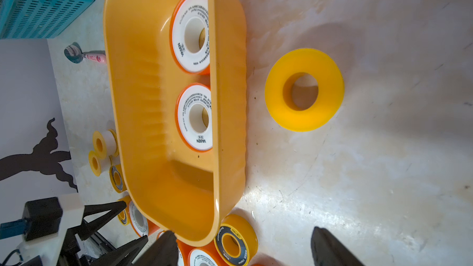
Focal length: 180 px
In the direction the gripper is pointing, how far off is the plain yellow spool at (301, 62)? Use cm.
8.0
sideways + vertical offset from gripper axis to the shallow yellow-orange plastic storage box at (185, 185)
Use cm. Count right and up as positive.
(-9.2, -8.6)
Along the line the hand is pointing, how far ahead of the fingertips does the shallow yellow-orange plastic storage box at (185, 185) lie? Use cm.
14.3
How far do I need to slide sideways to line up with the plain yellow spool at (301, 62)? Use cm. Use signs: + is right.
+4.0
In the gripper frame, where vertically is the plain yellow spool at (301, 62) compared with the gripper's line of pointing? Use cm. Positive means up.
+7.7
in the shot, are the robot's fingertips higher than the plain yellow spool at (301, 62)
no
